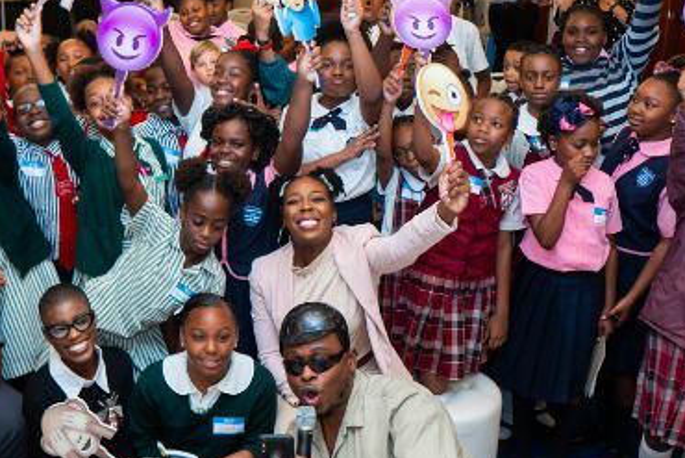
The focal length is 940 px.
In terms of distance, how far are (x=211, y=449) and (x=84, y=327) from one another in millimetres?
516

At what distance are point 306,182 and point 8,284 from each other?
1070mm

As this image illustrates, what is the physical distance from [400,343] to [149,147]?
1.15 m

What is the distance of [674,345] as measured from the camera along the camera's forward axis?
3130 millimetres

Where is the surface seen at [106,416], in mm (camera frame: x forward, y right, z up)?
(2718, -687, -543)

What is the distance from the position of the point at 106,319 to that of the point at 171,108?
1.29m

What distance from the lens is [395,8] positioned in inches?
135

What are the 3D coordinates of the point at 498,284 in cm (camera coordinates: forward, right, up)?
(334, 54, -19)

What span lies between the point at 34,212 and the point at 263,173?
827 mm

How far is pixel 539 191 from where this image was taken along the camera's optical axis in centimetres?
318

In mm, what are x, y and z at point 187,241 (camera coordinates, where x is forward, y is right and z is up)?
(3002, -499, -42)

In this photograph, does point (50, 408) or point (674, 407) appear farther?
point (674, 407)

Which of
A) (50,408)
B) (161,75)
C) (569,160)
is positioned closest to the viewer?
(50,408)

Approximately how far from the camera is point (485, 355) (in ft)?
11.1

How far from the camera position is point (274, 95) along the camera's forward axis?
437 centimetres

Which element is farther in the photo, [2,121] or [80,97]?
[80,97]

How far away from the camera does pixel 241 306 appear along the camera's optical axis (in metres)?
3.27

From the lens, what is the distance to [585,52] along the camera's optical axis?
158 inches

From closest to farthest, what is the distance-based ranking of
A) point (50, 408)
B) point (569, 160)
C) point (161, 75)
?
point (50, 408) < point (569, 160) < point (161, 75)

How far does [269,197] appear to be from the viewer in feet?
11.0

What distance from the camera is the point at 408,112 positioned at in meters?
3.92

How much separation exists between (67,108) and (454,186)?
1.27 m

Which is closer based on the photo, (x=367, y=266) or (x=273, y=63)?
(x=367, y=266)
